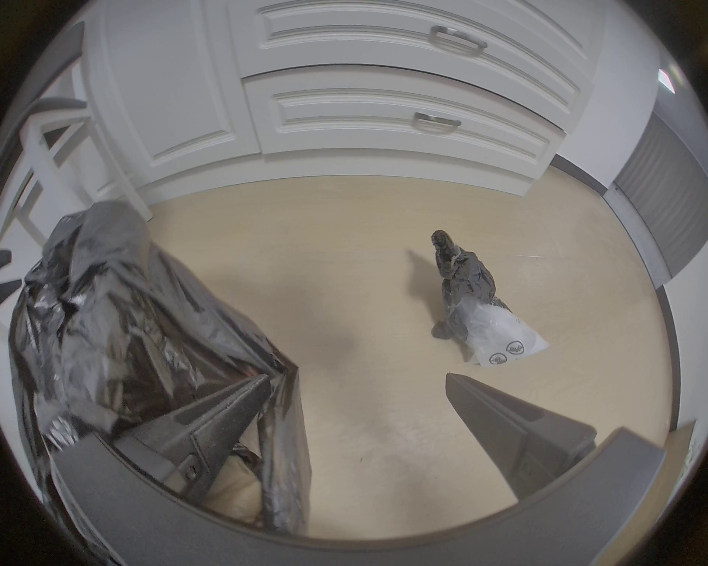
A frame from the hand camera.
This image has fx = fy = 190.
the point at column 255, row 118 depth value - 29.8 cm.
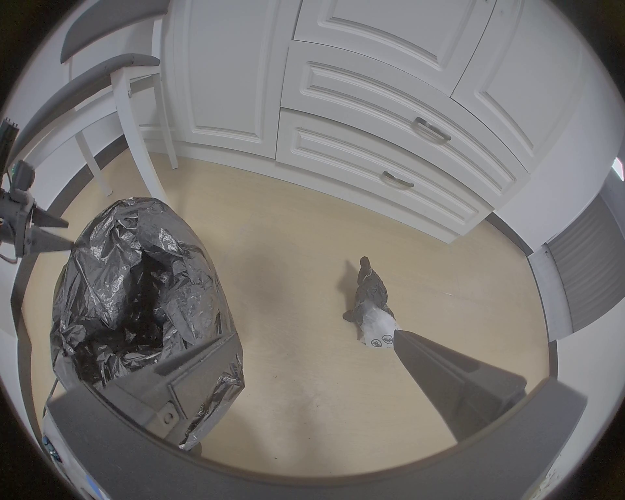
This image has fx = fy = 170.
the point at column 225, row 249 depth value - 41.5 cm.
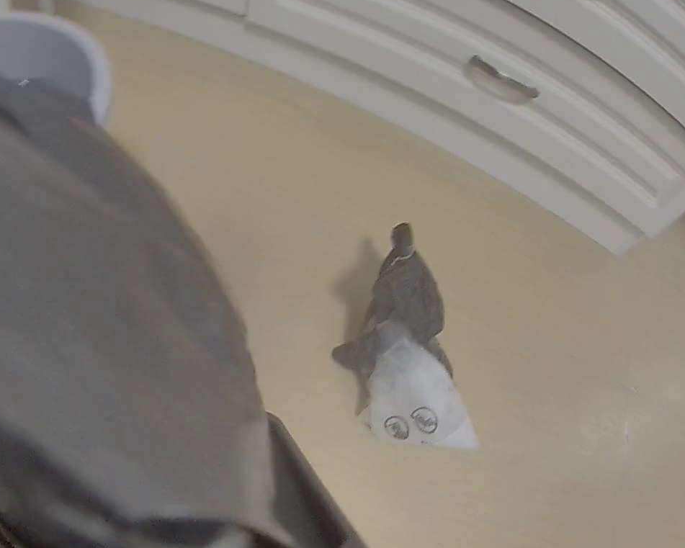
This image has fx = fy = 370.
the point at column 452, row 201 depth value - 57.8 cm.
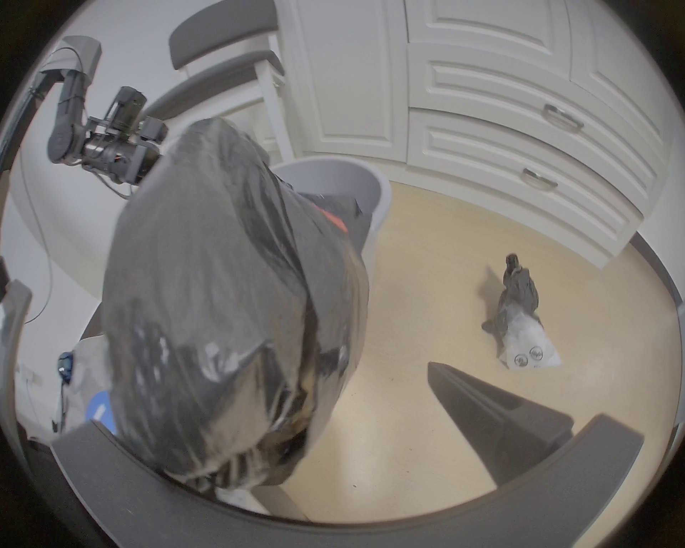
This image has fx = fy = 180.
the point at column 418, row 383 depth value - 26.7 cm.
